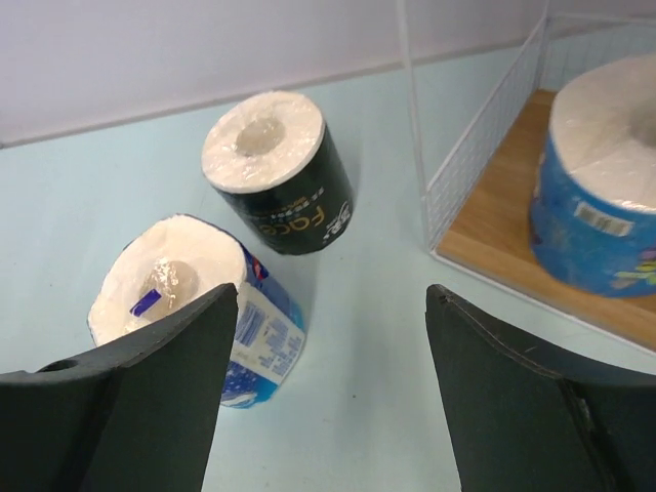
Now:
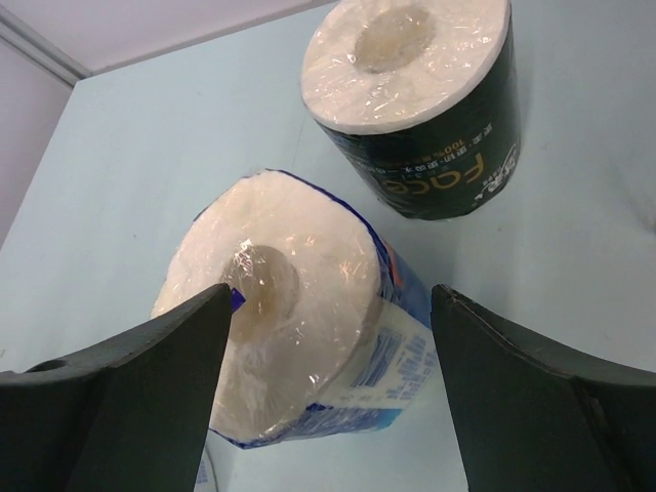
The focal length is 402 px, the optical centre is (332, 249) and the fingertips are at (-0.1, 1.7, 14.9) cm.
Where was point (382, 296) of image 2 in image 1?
[248, 282]
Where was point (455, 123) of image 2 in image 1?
[298, 186]
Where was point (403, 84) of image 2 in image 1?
[264, 163]
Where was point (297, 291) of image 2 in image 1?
[197, 285]
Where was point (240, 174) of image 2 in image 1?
[157, 218]
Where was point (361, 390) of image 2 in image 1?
[238, 345]
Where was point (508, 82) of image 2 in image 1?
[331, 163]
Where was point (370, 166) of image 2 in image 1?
[249, 215]
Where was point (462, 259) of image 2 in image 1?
[319, 282]
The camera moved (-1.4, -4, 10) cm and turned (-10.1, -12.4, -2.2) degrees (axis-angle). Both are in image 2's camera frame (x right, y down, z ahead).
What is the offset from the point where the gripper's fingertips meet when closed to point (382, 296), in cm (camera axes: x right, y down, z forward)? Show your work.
Match in image 1: (248, 282)
Lens distortion: small
Corrected for the turn = (248, 282) rotated by (10.1, 12.4, 2.2) degrees = (337, 209)
Parallax in y = 209 - 296 = -87 px
Pixels from centre = 209 - 249 = -40 px
Depth = (focal length · move down - pixels from centre · move ahead) / parallax = (402 · (-4) - (-40) · 10) / (-87) = (-1608 - (-400)) / (-87) = -1208 / (-87) = 13.9 cm
Right of the camera = (x - centre x) · depth / focal length = (382 - 332) · 13.9 / 402 = 1.7 cm
Down from the camera = (y - centre y) · depth / focal length = (296 - 249) · 13.9 / 402 = 1.6 cm
Offset = (right, down, depth) - fingertips = (1.7, 1.6, 13.9) - (-0.1, 1.7, 14.9) = (1.8, -0.1, -1.0) cm
Would closing now pinch that exact spot? yes
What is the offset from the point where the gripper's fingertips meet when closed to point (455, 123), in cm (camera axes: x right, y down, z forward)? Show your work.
Match in image 1: (298, 186)
Lens distortion: small
Corrected for the turn = (298, 186) rotated by (10.1, 12.4, 2.2) degrees = (390, 110)
Parallax in x = 390 - 455 = -65 px
Pixels from centre = 390 - 332 = 58 px
Depth = (focal length · move right - pixels from centre · move ahead) / parallax = (402 · (-1.4) - 58 · 10) / (-65) = (-562.8 - 580) / (-65) = -1142.8 / (-65) = 17.6 cm
Right of the camera = (x - centre x) · depth / focal length = (455 - 332) · 17.6 / 402 = 5.4 cm
Down from the camera = (y - centre y) · depth / focal length = (123 - 249) · 17.6 / 402 = -5.5 cm
Offset = (right, down, depth) - fingertips = (5.4, -5.5, 17.6) - (-0.1, 1.7, 14.9) = (5.5, -7.2, 2.7) cm
Would closing now pinch that exact spot? no
